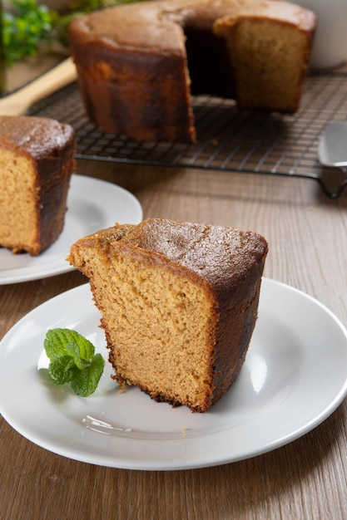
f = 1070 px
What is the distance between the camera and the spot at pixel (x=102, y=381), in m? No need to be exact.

0.55

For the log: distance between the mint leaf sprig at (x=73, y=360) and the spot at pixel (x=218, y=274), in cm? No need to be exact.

9

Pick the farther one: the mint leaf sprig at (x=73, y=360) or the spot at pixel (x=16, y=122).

spot at pixel (x=16, y=122)

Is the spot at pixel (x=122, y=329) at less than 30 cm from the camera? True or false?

false

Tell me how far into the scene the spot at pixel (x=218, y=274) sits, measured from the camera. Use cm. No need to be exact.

50

